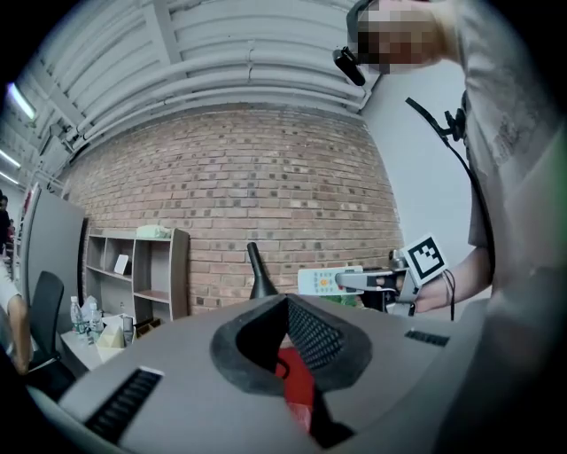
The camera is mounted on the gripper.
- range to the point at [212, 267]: 62.8 cm
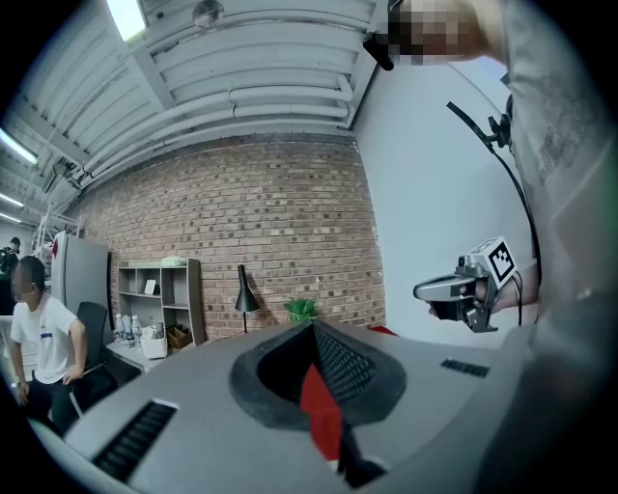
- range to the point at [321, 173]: 118.5 cm
